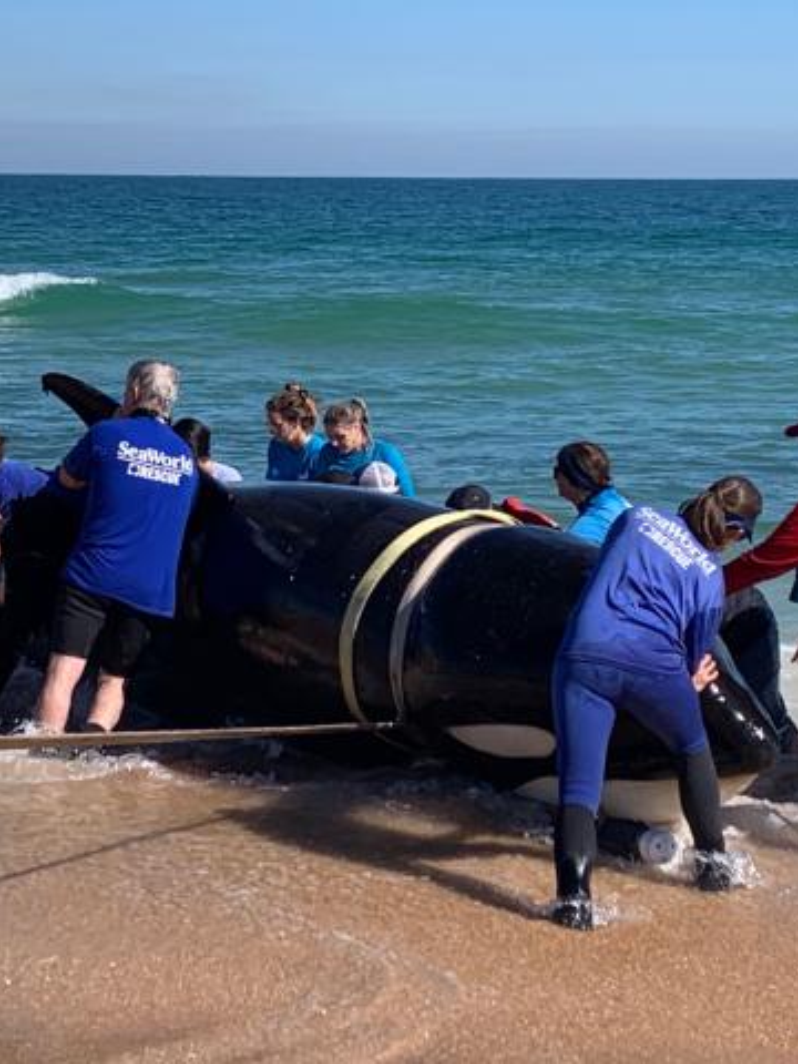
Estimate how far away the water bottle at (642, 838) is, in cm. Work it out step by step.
Opposite edges: (596, 835), (678, 849)
Physical span ≈ 26.9 cm
Span in pixels = √((678 - 596)² + (849 - 835)²) = 83 px
Focal length ≈ 1870 px
Distance from the camera = focal length · physical span / span in pixels = 1870 · 26.9 / 83 = 606.1 cm
